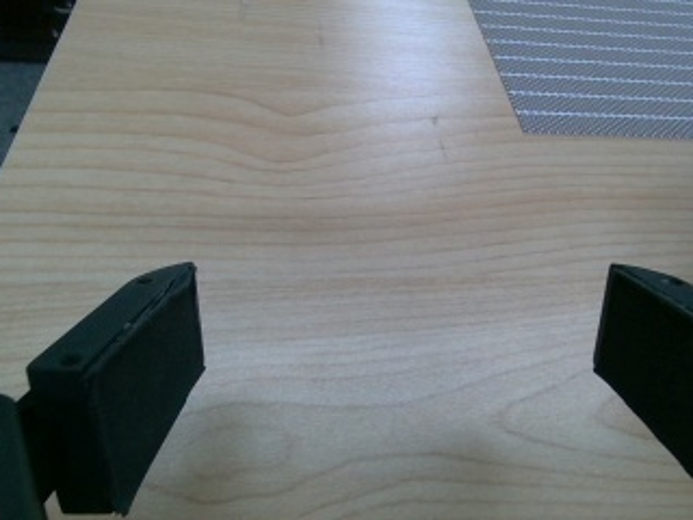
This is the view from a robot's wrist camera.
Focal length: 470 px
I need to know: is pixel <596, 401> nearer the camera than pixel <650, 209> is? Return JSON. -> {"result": true}
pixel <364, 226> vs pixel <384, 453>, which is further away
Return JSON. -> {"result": "pixel <364, 226>"}
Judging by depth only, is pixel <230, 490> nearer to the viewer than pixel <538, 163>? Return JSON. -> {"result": true}
